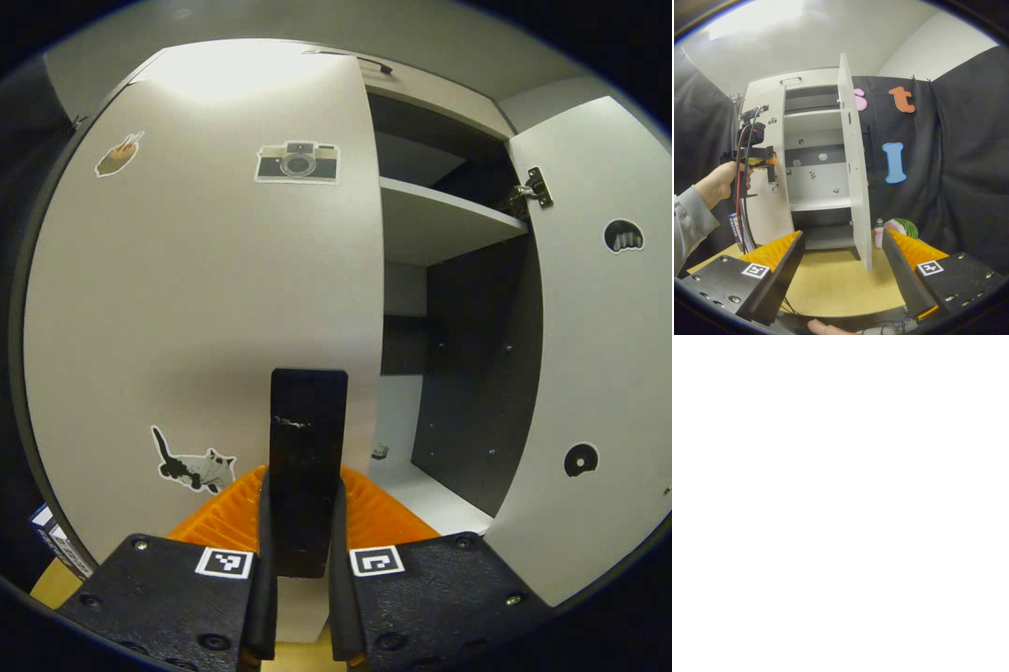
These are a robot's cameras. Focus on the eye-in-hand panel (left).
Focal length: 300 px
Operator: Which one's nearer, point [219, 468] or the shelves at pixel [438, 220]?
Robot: It looks like point [219, 468] is nearer.
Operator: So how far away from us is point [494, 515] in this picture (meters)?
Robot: 0.295m from the camera.
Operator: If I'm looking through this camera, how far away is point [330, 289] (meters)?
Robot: Estimated at 0.147m.
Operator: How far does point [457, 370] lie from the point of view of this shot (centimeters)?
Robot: I'd estimate 45.3cm.
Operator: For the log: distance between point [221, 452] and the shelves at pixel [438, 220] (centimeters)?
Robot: About 33.7cm apart.
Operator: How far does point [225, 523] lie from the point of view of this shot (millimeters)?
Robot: Maybe 78mm.
